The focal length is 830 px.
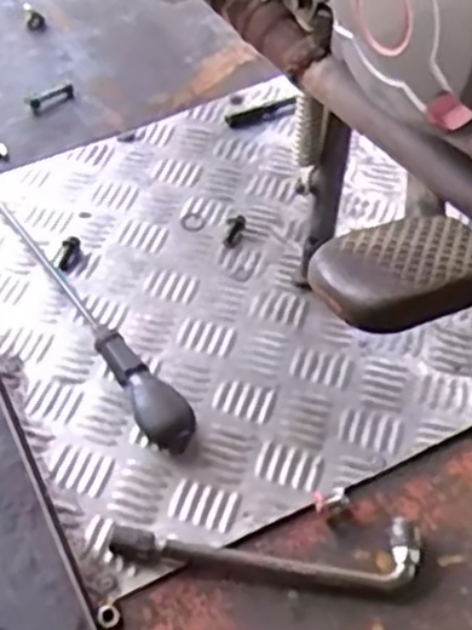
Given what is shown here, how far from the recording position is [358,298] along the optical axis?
24.2 cm

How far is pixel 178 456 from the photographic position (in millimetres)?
553

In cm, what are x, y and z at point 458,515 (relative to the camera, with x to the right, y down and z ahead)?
(13.6, 12.3, 53.4)

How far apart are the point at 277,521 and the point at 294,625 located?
0.206 ft

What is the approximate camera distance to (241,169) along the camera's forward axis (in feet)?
2.42

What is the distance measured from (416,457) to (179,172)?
1.077 feet

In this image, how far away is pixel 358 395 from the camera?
0.59 m

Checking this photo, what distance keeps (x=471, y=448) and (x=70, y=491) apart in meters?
0.26

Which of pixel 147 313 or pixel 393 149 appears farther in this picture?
pixel 147 313

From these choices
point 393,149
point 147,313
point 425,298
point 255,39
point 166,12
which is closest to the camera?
point 425,298

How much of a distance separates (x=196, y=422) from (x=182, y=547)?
0.09 metres

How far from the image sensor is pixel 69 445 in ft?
1.83

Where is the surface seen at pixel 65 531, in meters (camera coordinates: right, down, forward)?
(-0.107, 0.135, 0.521)

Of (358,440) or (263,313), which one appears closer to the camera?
(358,440)

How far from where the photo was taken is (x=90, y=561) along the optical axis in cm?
50.8

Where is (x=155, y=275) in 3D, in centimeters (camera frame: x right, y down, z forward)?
(-6.4, -3.2, 66.0)

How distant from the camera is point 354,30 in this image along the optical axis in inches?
14.03

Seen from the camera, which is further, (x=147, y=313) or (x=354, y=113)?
(x=147, y=313)

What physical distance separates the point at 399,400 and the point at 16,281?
0.30m

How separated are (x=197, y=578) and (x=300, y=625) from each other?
0.212 ft

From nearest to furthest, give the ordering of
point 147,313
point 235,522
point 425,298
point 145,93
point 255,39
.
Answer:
1. point 425,298
2. point 255,39
3. point 235,522
4. point 147,313
5. point 145,93

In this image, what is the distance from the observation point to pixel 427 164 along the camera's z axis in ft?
1.31

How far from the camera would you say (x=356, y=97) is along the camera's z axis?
423mm
